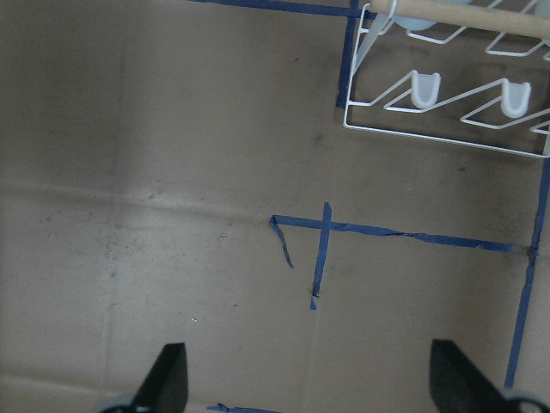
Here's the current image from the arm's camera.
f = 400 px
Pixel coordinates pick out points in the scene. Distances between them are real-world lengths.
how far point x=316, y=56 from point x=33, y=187 My estimate is 366 millimetres.
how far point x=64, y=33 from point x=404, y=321 My estimate is 517 millimetres.
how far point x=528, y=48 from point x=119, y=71 My estimate is 456 millimetres.
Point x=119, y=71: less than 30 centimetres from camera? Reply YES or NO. NO
